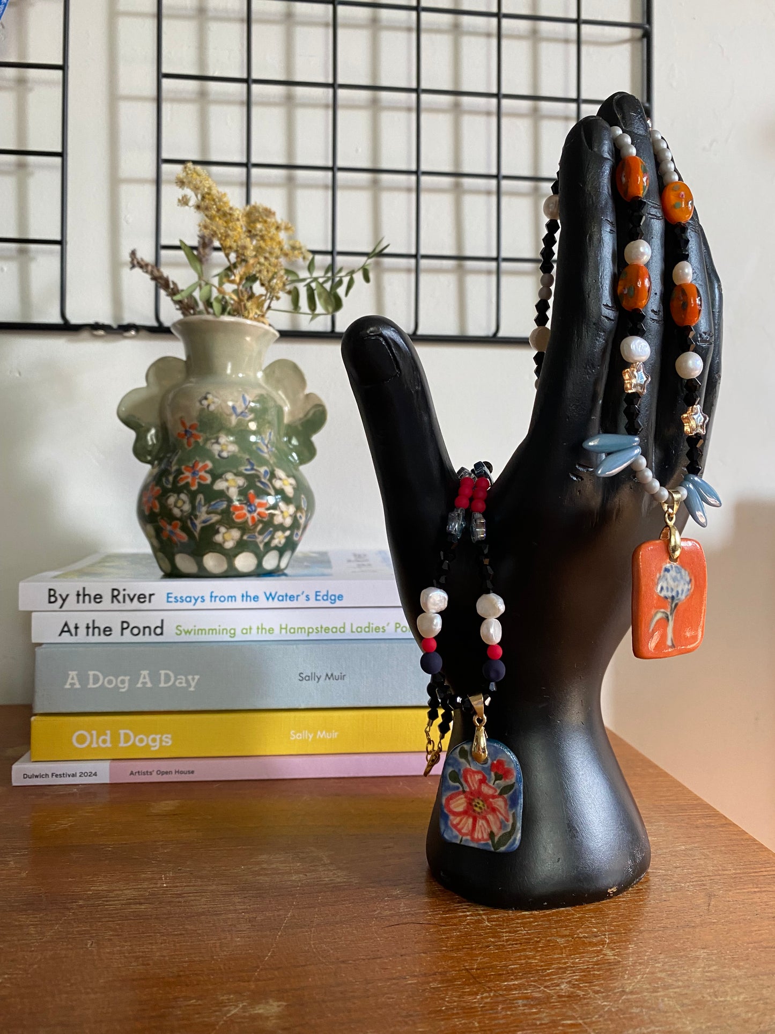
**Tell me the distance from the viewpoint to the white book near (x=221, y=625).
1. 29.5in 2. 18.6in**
2.

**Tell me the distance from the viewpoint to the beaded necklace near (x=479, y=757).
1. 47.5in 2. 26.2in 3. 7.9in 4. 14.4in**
4.

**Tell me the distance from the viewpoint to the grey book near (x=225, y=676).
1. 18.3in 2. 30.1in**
1.

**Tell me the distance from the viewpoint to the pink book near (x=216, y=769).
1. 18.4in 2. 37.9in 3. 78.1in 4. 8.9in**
1.

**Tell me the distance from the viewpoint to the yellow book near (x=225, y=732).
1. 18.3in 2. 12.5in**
1.

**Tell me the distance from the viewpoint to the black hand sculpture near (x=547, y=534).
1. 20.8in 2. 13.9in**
2.

